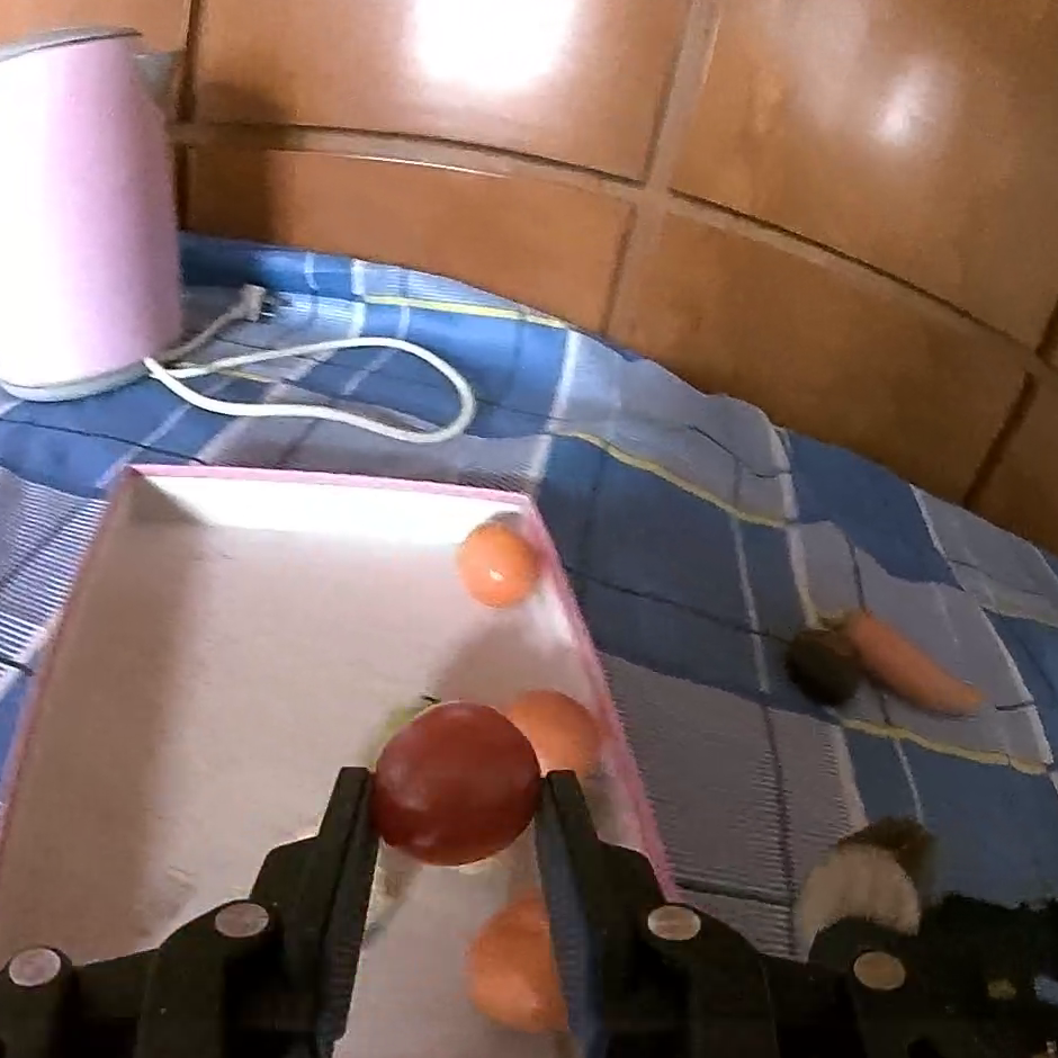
Prompt: Someone named the side of the red fruit at (456, 785) that the pink kettle is on and got it right. Which side did they name, right or left?
Response: left

Prompt: If a visual-servo error is the pink kettle's pixel position minus the red fruit at (456, 785)'s, does the x part of that error point left or right?
Response: left

Prompt: Which of the pink kettle or the red fruit at (456, 785) could the wrist camera touch with a longer straight move?
Response: the pink kettle

Prompt: Advising a photographer using on-camera flash on two matching objects: which risks being underexposed, the pink kettle or the red fruit at (456, 785)?
Response: the pink kettle

